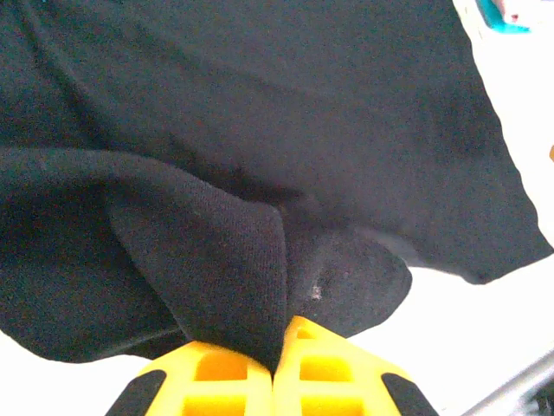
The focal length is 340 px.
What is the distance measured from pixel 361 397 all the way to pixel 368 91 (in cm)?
34.9

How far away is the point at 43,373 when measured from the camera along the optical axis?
20.7 cm

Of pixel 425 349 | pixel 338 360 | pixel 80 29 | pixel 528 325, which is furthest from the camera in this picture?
pixel 528 325

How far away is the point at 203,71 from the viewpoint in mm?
289

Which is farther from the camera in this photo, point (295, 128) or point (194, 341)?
point (295, 128)

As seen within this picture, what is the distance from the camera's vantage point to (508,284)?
37.9 cm

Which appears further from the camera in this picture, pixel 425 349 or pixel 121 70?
pixel 425 349

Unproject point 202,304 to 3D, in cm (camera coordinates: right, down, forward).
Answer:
(-1.7, 2.2, 8.2)

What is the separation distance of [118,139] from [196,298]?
20.5cm

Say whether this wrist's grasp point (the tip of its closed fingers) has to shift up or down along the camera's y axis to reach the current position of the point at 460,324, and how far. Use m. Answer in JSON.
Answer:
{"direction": "down", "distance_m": 0.080}

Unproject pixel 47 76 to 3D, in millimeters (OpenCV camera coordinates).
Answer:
(-161, -96, 241)

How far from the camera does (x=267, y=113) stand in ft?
1.001

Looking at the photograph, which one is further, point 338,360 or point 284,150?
point 284,150

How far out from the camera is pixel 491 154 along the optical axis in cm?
41.4

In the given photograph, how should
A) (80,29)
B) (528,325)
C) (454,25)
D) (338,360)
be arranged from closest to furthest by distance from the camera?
(338,360), (80,29), (528,325), (454,25)

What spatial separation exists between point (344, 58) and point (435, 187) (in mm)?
169

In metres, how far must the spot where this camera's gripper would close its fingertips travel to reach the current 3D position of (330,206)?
0.227

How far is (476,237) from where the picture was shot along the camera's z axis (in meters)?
0.375

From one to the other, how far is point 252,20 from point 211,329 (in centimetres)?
31.7

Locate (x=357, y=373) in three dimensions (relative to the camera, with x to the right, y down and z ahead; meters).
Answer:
(0.016, 0.031, 0.064)

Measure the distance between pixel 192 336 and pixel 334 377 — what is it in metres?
0.034

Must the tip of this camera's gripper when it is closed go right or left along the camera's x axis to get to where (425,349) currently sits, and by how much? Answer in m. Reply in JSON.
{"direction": "right", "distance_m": 0.144}

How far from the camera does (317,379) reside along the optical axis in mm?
73

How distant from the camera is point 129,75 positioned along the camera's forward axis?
0.264 metres

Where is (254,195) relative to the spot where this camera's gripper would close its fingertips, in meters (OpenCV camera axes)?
(-0.014, -0.047, 0.191)

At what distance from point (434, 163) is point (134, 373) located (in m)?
0.347

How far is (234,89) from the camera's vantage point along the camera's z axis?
0.297 meters
